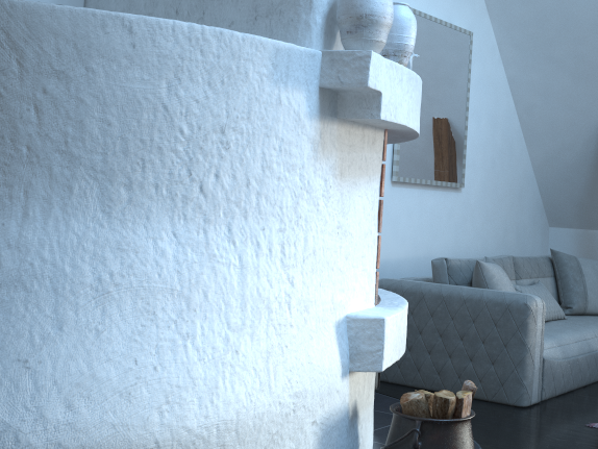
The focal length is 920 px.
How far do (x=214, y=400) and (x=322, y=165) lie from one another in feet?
3.09

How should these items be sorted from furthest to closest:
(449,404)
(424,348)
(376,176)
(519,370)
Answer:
(424,348), (519,370), (376,176), (449,404)

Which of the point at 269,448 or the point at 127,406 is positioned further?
the point at 269,448

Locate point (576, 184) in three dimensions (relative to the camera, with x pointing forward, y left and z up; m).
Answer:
(7.77, -2.39, 0.34)

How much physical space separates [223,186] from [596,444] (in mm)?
2408

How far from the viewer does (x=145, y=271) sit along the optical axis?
276 cm

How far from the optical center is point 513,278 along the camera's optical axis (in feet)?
20.4

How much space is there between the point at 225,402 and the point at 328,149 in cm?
99

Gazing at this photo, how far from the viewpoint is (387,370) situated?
5.55m

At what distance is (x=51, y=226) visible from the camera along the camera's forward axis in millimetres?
2712

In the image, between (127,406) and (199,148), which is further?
(199,148)

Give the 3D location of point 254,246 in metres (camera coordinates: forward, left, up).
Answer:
(3.02, 0.14, -0.07)

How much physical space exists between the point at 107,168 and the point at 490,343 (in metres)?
2.96

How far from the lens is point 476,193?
7128 mm

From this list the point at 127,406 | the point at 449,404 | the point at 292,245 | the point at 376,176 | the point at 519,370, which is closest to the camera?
the point at 127,406

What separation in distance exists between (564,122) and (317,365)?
16.0 feet

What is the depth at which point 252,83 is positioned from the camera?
3.00 meters

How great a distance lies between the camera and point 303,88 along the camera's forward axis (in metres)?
3.16

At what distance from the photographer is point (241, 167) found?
9.83ft

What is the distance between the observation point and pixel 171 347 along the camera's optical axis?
2.72 metres

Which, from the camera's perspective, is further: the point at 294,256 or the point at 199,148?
the point at 294,256

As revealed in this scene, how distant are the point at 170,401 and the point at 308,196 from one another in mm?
903

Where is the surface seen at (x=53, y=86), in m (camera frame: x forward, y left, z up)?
(2.73, 0.70, 0.40)
